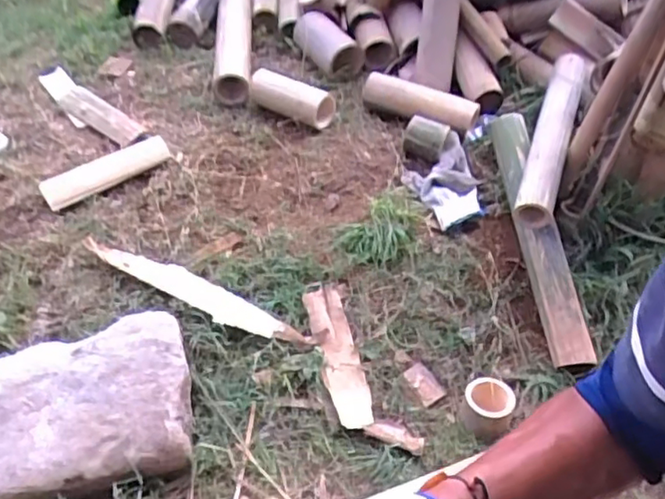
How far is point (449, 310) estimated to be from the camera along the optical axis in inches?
34.54

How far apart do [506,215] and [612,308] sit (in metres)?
0.21

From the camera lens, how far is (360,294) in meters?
0.89

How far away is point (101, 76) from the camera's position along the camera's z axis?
1214mm

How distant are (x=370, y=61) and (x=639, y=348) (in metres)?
0.92

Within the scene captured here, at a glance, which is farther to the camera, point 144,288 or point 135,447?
point 144,288

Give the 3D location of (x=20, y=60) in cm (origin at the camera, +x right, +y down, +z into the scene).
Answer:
(-62.4, -37.9, 123.6)

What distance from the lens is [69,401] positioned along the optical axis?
0.72 m

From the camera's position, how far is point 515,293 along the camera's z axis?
899 mm

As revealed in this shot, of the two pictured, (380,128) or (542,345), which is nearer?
(542,345)

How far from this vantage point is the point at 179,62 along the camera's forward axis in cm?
125.4

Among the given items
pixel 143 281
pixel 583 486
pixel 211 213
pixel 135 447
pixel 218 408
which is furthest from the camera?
pixel 211 213

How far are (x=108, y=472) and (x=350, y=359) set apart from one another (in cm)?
32.4

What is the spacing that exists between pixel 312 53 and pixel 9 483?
921 millimetres

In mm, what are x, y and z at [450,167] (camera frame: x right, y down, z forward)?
(189, -132, 990)

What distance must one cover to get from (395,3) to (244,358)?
0.82 meters

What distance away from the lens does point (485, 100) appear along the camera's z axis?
1.07 meters

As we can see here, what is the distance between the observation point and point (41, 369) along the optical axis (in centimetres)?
74.3

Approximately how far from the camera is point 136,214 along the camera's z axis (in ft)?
3.09

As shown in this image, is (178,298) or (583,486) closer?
(583,486)

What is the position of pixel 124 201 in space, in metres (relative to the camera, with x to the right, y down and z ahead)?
(-0.321, -0.074, 0.952)

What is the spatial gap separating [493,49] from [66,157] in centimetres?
76.4

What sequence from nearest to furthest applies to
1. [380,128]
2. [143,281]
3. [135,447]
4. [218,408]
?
1. [135,447]
2. [218,408]
3. [143,281]
4. [380,128]
